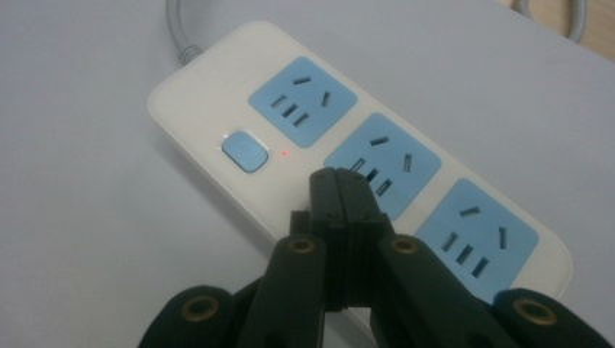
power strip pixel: [218, 102]
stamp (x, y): Not in frame.
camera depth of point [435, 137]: 162 millimeters.
